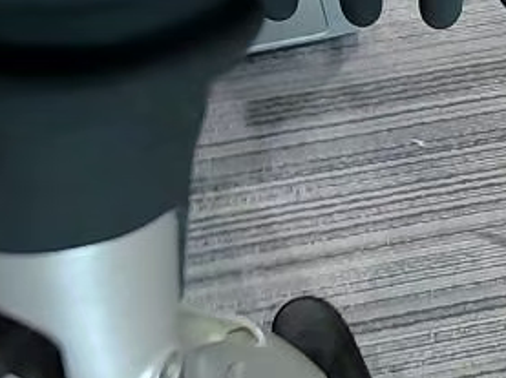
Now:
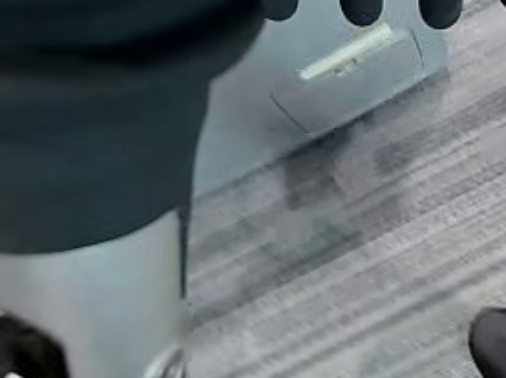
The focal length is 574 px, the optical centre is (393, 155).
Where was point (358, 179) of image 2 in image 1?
[224, 124]
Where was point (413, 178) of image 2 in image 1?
[281, 140]
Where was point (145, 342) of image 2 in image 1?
on the gripper
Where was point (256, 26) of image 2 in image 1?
on the gripper
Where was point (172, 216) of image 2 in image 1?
on the gripper
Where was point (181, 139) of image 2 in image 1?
on the gripper
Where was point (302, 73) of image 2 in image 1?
out of view
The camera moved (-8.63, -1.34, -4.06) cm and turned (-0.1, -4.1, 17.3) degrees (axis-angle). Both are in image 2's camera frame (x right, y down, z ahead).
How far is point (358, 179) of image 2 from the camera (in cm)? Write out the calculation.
In image 1: (224, 124)
Lens distortion: small
Without the rotation = (224, 124) rotated by (0.1, 4.1, -17.3) degrees = (266, 168)
Disparity in x = 266 - 358 = -92 px
Pixels from centre = 266 - 393 = -127 px
Depth = (focal length * move right - pixels from centre * move ahead) / disparity = (574 * (-8.63) - (-127) * (-4.06)) / (-92) = (-4953.62 - 515.62) / (-92) = -5469.24 / (-92) = 59.4 cm
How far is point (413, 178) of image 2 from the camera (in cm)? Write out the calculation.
In image 1: (281, 140)
Lens distortion: small
Without the rotation = (281, 140) rotated by (0.1, 4.1, -17.3) degrees = (323, 167)
Disparity in x = 323 - 413 = -90 px
Pixels from centre = 323 - 393 = -70 px
Depth = (focal length * move right - pixels from centre * move ahead) / disparity = (574 * (-8.63) - (-70) * (-4.06)) / (-90) = (-4953.62 - 284.2) / (-90) = -5237.82 / (-90) = 58.2 cm
